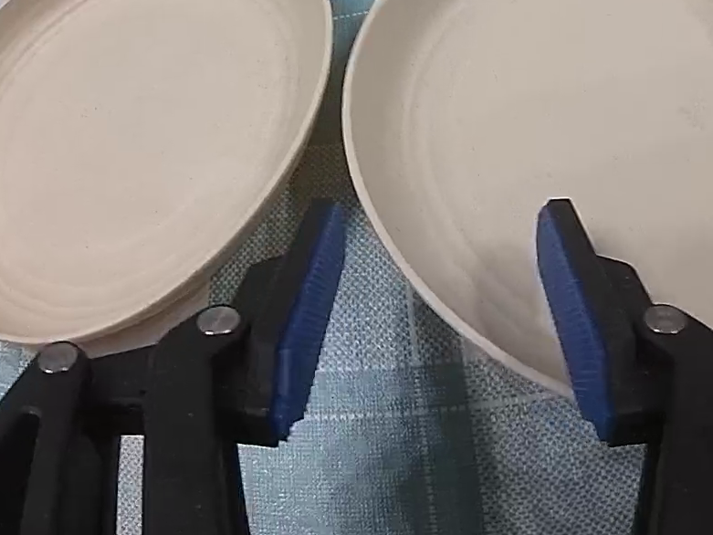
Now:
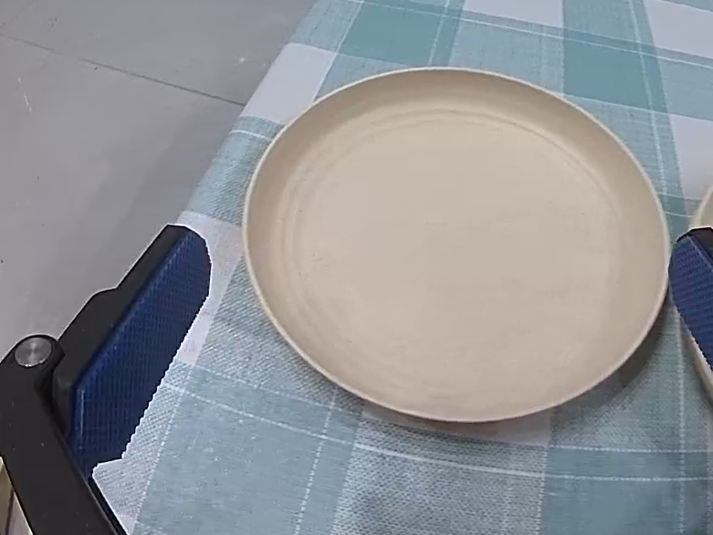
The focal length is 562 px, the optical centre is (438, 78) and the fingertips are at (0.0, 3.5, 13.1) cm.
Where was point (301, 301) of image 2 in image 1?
out of view
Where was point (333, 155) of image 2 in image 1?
[14, 69]
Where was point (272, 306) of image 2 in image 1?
out of view
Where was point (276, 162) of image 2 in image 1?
out of view
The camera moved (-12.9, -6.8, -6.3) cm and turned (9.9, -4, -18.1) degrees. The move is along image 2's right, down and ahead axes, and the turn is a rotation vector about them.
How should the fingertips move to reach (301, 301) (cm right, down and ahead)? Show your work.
Same point in image 1: out of view, so can't triangulate
Estimated depth ≈ 22.6 cm
Right of the camera ≈ -6.0 cm
Down from the camera ≈ 9.7 cm
Offset = (right, down, depth) - fingertips = (-6.0, 9.7, 22.6) - (0.0, 3.5, 13.1) = (-6.0, 6.2, 9.5) cm
Would the fingertips close on that exact spot? no
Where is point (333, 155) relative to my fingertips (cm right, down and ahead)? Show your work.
Same point in image 1: (14, 69)
Lens distortion: too large to triangulate
Estimated depth ≈ 28.9 cm
Right of the camera ≈ -5.5 cm
Down from the camera ≈ 4.1 cm
Offset = (right, down, depth) - fingertips = (-5.5, 4.1, 28.9) - (0.0, 3.5, 13.1) = (-5.5, 0.6, 15.8) cm
Would the fingertips close on that exact spot? no
